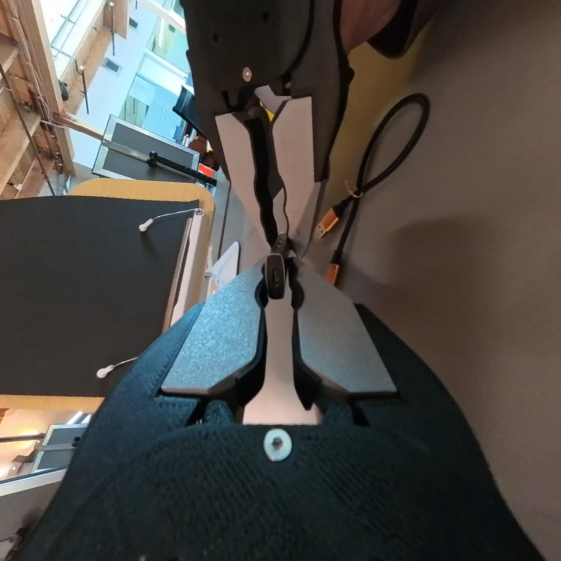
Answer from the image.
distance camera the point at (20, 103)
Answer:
~425 centimetres.
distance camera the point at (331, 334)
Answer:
~8 centimetres.
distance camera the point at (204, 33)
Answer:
~12 centimetres.
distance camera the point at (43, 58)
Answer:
~371 centimetres.
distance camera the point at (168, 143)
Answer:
~90 centimetres.
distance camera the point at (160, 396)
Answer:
~6 centimetres.
